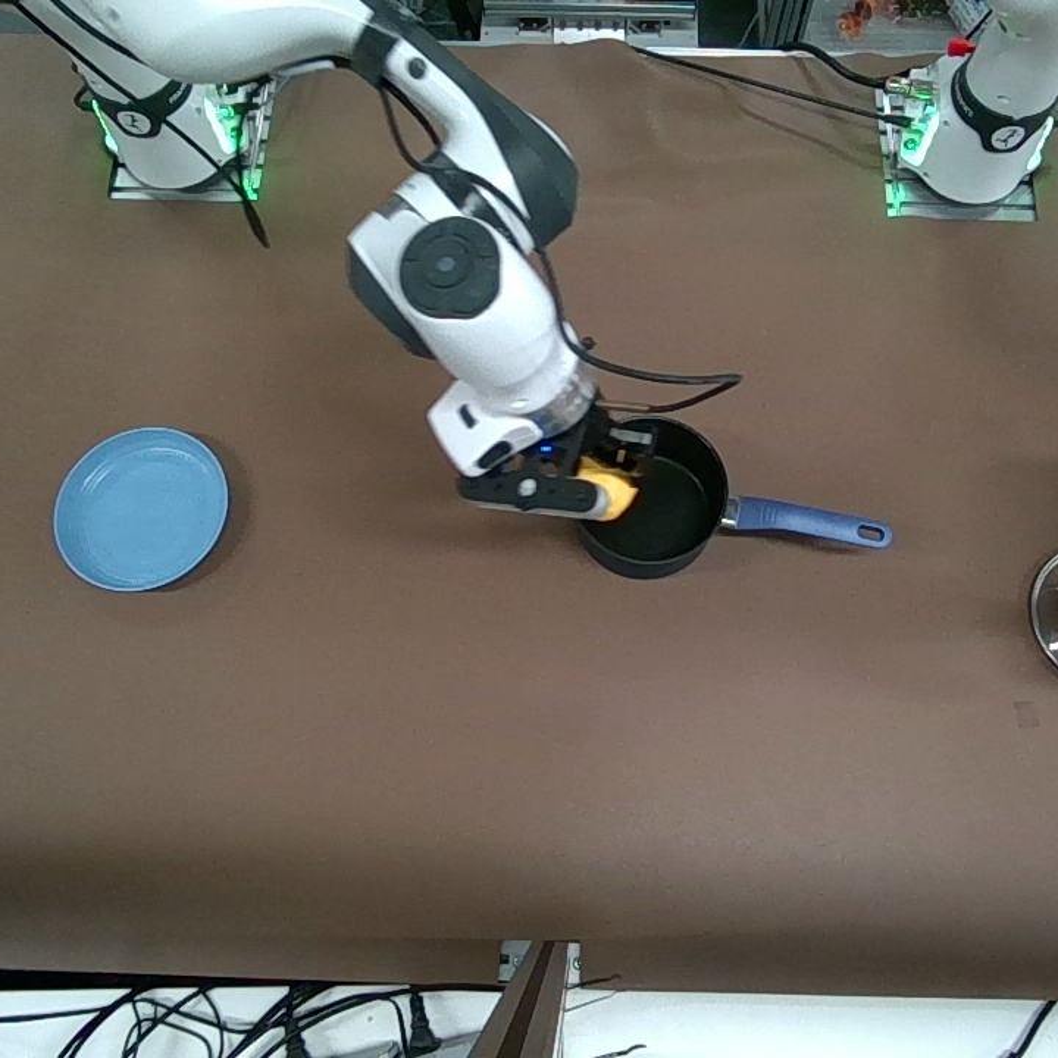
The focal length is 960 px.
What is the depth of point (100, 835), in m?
1.00
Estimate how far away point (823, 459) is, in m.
1.14
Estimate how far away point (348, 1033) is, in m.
0.95
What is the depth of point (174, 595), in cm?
108.2
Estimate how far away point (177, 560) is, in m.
1.09
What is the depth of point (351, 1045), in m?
0.94
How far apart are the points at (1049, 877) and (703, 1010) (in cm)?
38.4
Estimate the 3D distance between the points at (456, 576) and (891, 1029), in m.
0.64
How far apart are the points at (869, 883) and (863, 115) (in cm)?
97.7
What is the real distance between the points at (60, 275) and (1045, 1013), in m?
1.40
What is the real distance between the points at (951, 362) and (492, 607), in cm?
63.5
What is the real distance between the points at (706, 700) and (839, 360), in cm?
45.7
